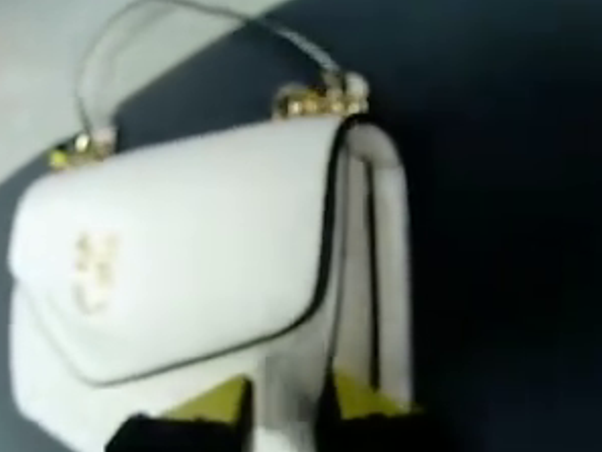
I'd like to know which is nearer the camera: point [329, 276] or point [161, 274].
point [329, 276]
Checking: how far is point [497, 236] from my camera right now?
roughly 5.7 in
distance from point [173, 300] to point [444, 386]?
roughly 4.2 in
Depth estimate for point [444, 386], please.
roughly 6.0 in
